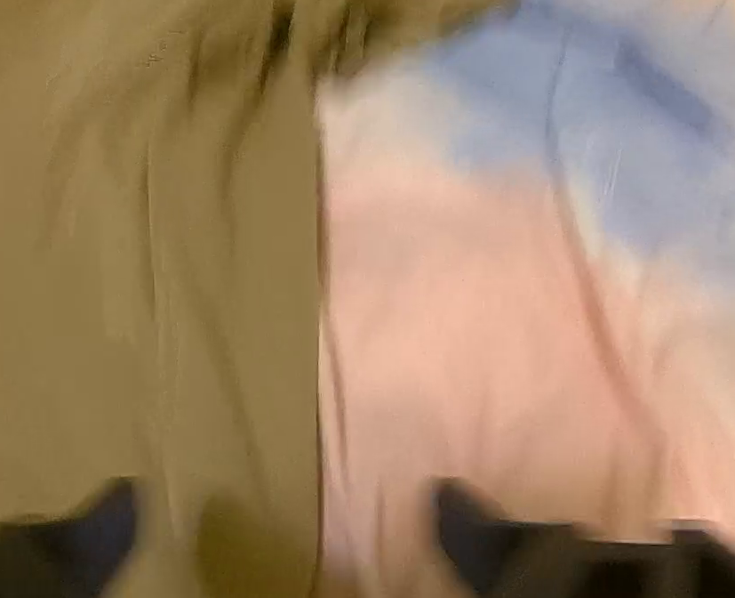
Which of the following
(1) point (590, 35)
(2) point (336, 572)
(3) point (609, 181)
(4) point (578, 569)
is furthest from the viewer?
(1) point (590, 35)

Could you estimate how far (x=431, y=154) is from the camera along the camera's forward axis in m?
0.33

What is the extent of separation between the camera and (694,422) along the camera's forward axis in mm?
244

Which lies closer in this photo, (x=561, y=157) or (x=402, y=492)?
(x=402, y=492)

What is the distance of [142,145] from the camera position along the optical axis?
339 mm

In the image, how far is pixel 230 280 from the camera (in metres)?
0.29

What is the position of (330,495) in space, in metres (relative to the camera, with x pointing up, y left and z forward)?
(-0.074, 0.013, 0.242)

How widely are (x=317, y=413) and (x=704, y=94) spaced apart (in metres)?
0.29

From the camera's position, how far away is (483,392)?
260 mm

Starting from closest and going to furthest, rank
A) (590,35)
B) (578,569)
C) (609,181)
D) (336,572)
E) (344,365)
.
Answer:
(578,569) < (336,572) < (344,365) < (609,181) < (590,35)

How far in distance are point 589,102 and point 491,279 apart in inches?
5.42

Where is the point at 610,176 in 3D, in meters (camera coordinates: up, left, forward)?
(0.062, -0.124, 0.316)

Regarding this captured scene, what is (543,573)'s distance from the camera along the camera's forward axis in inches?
3.15

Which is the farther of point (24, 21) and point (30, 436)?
point (24, 21)

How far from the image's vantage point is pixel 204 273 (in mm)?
295

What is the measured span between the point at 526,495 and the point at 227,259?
6.59 inches

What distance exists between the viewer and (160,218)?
12.31 inches

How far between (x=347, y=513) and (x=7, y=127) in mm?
307

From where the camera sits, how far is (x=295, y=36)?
15.18 inches

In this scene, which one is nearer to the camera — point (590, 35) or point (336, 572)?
point (336, 572)

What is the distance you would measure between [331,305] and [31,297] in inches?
5.75

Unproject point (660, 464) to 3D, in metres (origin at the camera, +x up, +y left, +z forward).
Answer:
(-0.062, -0.116, 0.235)

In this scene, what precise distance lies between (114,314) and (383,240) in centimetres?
12.8
